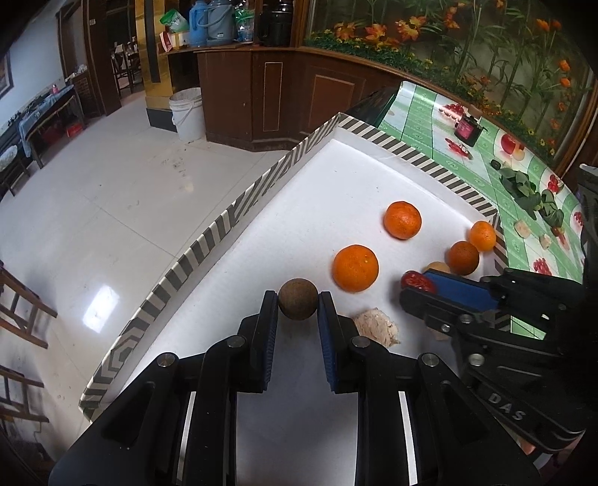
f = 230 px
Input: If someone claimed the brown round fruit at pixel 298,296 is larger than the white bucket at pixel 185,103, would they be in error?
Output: yes
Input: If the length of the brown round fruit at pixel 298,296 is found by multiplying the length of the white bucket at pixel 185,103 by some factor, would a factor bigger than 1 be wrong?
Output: yes
